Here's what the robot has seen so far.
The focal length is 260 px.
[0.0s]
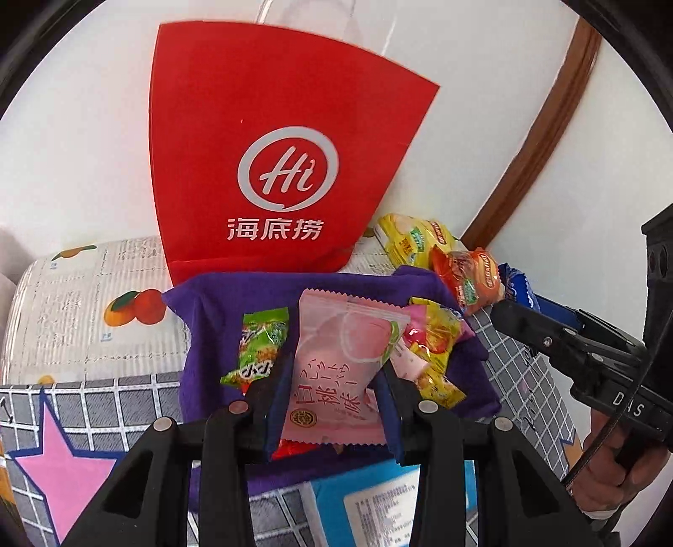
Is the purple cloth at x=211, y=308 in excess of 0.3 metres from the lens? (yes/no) No
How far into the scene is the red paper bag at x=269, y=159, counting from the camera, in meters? 0.18
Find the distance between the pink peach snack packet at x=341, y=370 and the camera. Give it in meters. 0.11
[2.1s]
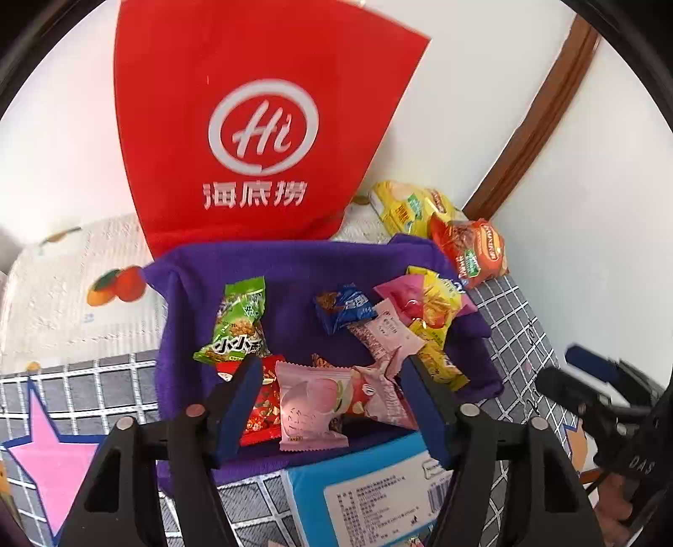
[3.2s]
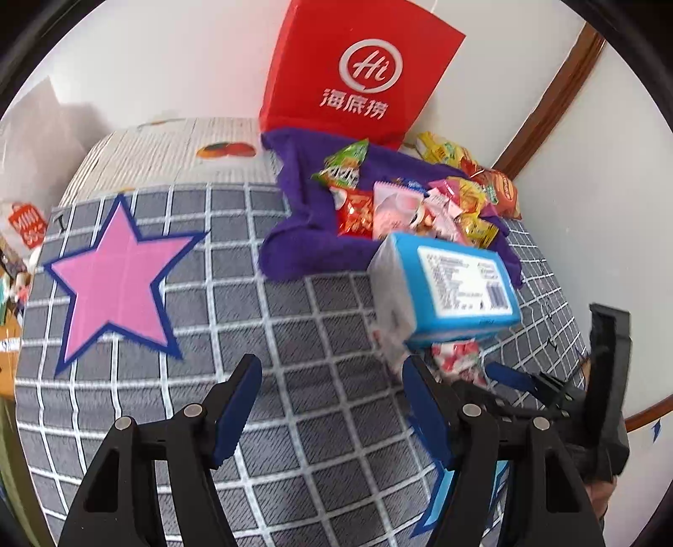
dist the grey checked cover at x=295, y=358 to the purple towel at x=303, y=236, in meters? 0.10
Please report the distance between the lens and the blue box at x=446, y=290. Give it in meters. 0.19
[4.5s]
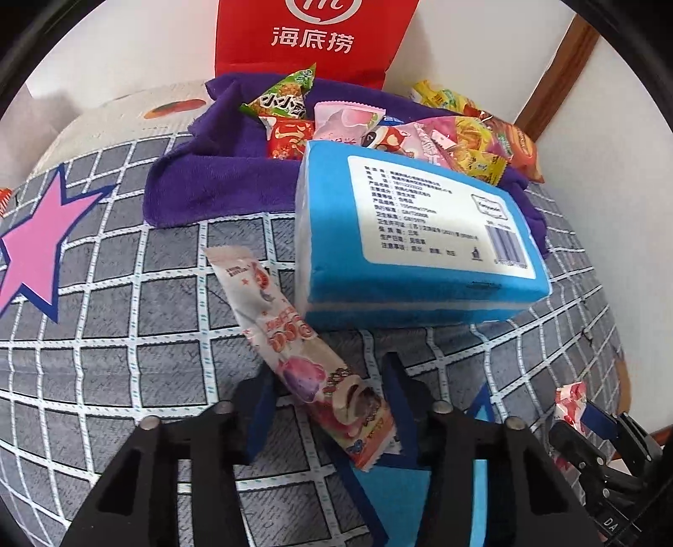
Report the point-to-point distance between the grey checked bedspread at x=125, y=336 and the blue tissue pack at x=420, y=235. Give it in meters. 0.16
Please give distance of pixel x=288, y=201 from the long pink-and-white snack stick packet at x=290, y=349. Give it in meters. 0.10
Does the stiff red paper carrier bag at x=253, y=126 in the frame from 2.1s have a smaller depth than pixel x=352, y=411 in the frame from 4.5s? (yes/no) No
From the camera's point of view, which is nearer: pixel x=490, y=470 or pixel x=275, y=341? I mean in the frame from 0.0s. pixel x=490, y=470
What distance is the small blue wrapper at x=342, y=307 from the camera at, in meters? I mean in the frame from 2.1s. 0.25
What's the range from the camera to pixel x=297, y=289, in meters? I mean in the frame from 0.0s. 0.29
